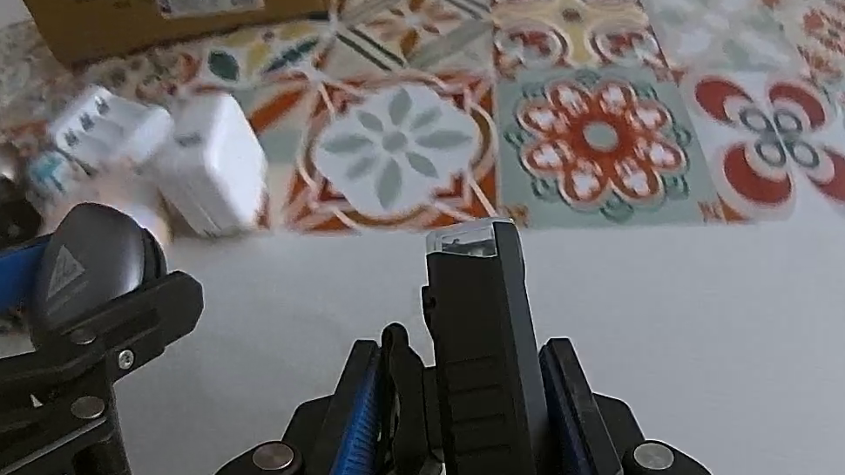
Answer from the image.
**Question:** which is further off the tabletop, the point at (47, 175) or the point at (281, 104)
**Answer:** point at (47, 175)

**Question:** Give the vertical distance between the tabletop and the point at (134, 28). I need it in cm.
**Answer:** 2.3

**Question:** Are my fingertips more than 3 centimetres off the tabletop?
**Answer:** Yep.

